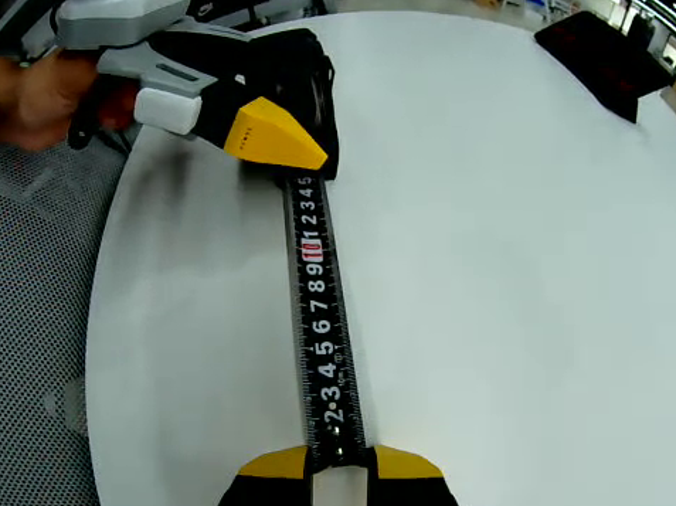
[request] Please work out how wide the black tape measure at (335, 437) is. Tell me briefly.
[reply] Just about 2.1 cm.
[request] From this vantage point, how far off is the black tape measure at (335, 437)? Tell me briefly.
[reply] Looks like 10.6 cm.
